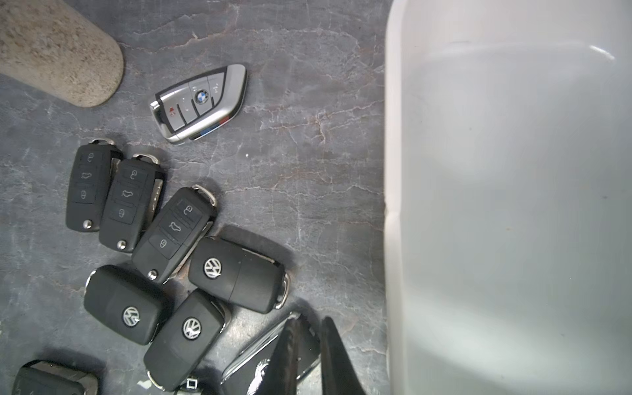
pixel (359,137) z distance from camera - 6.1 inches
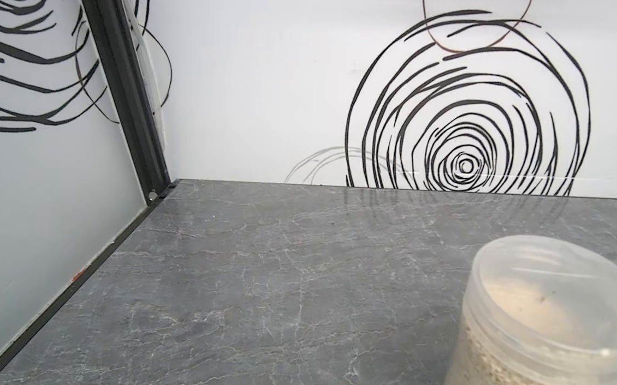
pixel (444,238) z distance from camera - 14.7 inches
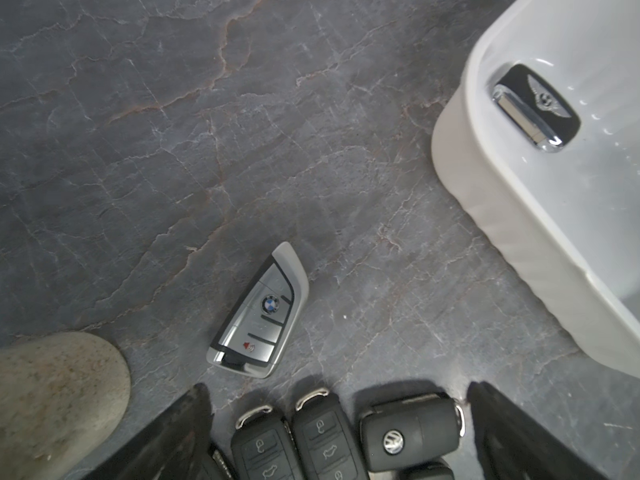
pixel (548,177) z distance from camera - 7.7 inches
